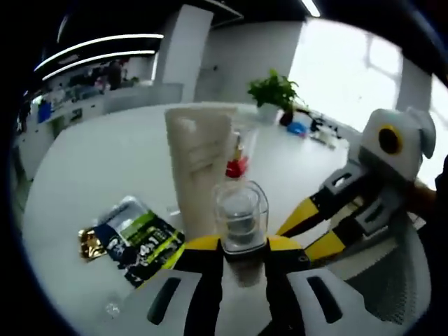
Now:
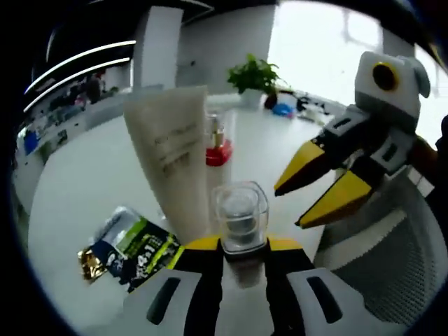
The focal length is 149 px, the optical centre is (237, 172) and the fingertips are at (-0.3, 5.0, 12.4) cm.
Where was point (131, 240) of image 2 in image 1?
[136, 229]
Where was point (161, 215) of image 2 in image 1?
[170, 212]
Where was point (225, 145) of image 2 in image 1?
[243, 160]
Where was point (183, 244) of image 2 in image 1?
[185, 242]
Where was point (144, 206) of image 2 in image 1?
[154, 201]
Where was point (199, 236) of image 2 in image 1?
[202, 235]
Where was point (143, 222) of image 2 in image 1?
[150, 215]
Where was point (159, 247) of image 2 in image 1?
[163, 241]
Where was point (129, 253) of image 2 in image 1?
[133, 241]
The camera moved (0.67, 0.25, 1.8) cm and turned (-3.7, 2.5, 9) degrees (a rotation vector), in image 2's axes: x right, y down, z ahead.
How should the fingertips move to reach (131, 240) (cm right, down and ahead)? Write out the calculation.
Same point in image 1: (136, 229)
Lens distortion: too large to triangulate
Estimated depth ≈ 16.1 cm
Right of the camera ≈ -15.7 cm
Down from the camera ≈ 10.1 cm
From the fingertips = (right, down, depth) − fingertips = (-15.7, 10.1, 16.1) − (-0.3, 5.0, 12.4) = (-15.4, 5.1, 3.7) cm
Is that point where the fingertips would close? no
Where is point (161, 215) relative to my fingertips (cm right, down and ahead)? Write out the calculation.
Same point in image 1: (170, 212)
Lens distortion: too large to triangulate
Estimated depth ≈ 21.1 cm
Right of the camera ≈ -12.4 cm
Down from the camera ≈ 7.1 cm
From the fingertips = (right, down, depth) − fingertips = (-12.4, 7.1, 21.1) − (-0.3, 5.0, 12.4) = (-12.1, 2.1, 8.7) cm
Is that point where the fingertips would close? no
